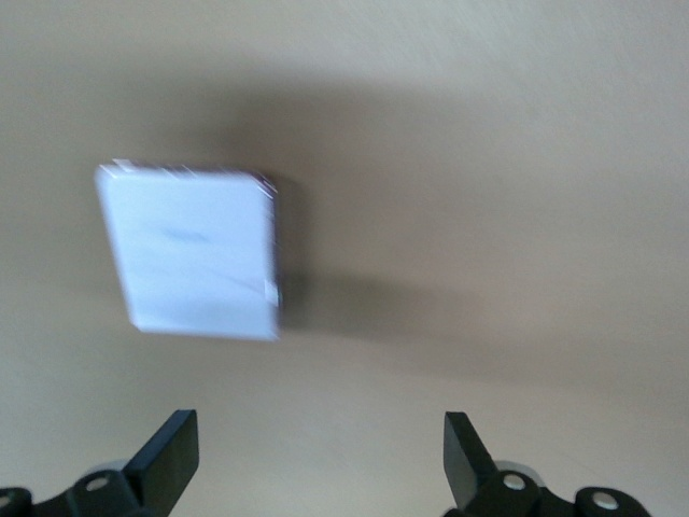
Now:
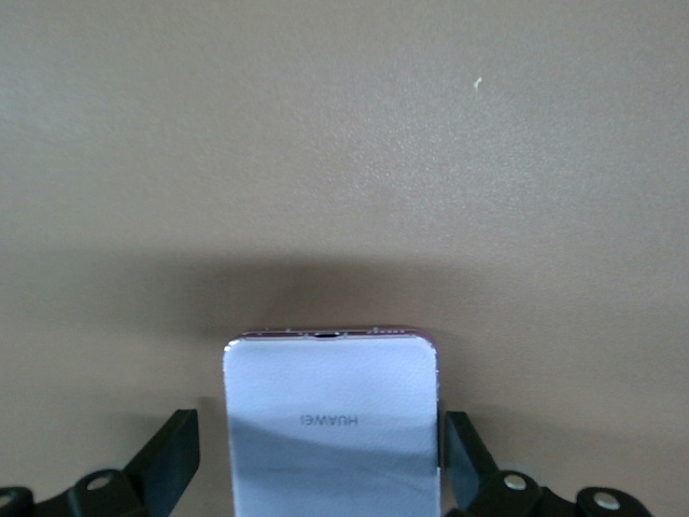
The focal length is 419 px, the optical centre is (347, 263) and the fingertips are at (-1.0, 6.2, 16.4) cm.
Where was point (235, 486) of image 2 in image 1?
[124, 276]
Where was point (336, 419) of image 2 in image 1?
[191, 236]
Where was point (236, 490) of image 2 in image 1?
[127, 280]
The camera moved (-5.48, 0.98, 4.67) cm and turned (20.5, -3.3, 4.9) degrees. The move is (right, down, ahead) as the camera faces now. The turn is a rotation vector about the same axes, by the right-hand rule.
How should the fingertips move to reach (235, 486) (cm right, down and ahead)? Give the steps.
Match in image 1: (124, 276)
Lens distortion: small
With the camera's turn undone = (124, 276) rotated by (-20.5, 3.3, -4.9) degrees = (145, 452)
Shift in x = 145 - 235 = -90 px
Pixels from centre = 145 - 347 = -202 px
Depth = (focal length · move right - pixels from centre · move ahead) / shift = (419 · (-5.48) - (-202) · 4.67) / (-90) = (-2296.12 - (-943.34)) / (-90) = -1352.78 / (-90) = 15.0 cm
Right of the camera = (x - centre x) · depth / focal length = (235 - 347) · 15.0 / 419 = -4.0 cm
Down from the camera = (y - centre y) · depth / focal length = (486 - 263) · 15.0 / 419 = 8.0 cm
Offset = (right, down, depth) - fingertips = (-4.0, 8.0, 15.0) - (-1.0, 6.2, 16.4) = (-3.0, 1.8, -1.4) cm
Between the fingers? maybe
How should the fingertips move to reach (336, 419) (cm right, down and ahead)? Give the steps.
Match in image 1: (191, 236)
Lens distortion: small
With the camera's turn undone = (191, 236) rotated by (-20.5, 3.3, -4.9) degrees = (216, 402)
Shift in x = 216 - 336 = -120 px
Pixels from centre = 216 - 347 = -131 px
Depth = (focal length · move right - pixels from centre · move ahead) / shift = (419 · (-5.48) - (-131) · 4.67) / (-120) = (-2296.12 - (-611.77)) / (-120) = -1684.35 / (-120) = 14.0 cm
Right of the camera = (x - centre x) · depth / focal length = (336 - 347) · 14.0 / 419 = -0.4 cm
Down from the camera = (y - centre y) · depth / focal length = (419 - 263) · 14.0 / 419 = 5.2 cm
Offset = (right, down, depth) - fingertips = (-0.4, 5.2, 14.0) - (-1.0, 6.2, 16.4) = (0.6, -1.0, -2.4) cm
Between the fingers? maybe
